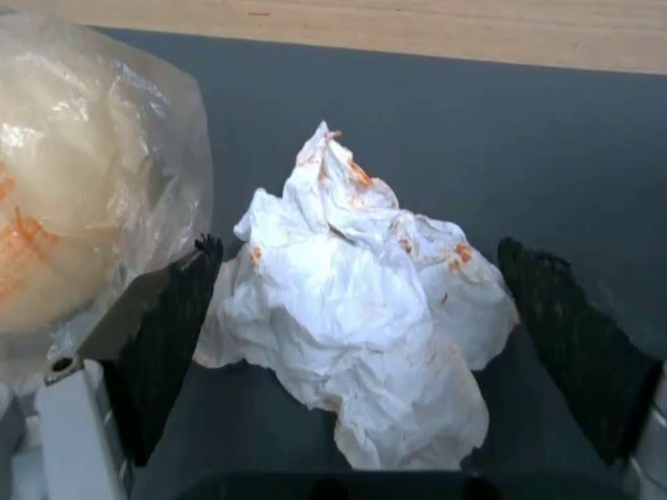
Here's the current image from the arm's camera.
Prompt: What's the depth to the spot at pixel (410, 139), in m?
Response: roughly 0.149 m

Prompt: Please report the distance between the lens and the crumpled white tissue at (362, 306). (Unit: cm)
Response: roughly 8.2 cm

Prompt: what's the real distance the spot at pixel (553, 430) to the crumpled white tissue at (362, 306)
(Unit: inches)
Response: roughly 2.7 in

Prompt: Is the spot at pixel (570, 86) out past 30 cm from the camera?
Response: no

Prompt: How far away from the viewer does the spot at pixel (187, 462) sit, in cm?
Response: roughly 9.5 cm

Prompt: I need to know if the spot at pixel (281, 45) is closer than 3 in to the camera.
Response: no

